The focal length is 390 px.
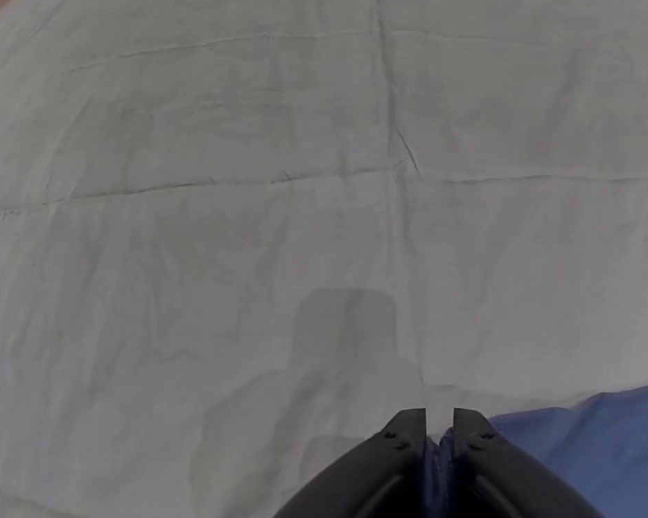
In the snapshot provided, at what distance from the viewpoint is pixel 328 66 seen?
1.072 ft

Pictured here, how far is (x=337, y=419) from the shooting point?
18.8 centimetres

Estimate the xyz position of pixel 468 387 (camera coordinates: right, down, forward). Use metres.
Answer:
(0.072, 0.068, 0.187)

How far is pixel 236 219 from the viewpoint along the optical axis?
251 mm

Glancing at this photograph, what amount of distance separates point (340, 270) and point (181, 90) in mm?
233

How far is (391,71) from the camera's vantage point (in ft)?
1.04

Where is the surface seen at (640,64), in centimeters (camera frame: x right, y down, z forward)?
(37.5, -25.0, 33.4)

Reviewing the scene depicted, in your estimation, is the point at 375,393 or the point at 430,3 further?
the point at 430,3

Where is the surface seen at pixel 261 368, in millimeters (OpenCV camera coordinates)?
(-34, 56, 204)

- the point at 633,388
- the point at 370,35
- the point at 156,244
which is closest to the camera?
the point at 633,388

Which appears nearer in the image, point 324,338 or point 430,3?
point 324,338

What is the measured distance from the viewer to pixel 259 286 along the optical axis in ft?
0.74

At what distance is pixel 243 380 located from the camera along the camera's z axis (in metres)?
0.20

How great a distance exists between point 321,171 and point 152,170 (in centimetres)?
13.0

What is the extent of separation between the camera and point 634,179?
9.56 inches

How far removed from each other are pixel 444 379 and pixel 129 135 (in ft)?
0.99

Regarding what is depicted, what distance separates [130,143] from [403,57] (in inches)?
9.91

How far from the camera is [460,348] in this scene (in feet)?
0.65

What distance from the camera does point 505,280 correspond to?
0.21 metres

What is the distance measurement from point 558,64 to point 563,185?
0.19 metres

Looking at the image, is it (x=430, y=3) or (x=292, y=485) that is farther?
(x=430, y=3)

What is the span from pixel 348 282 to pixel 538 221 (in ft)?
0.43

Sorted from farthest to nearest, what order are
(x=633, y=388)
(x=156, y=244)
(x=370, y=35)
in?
(x=370, y=35) > (x=156, y=244) > (x=633, y=388)
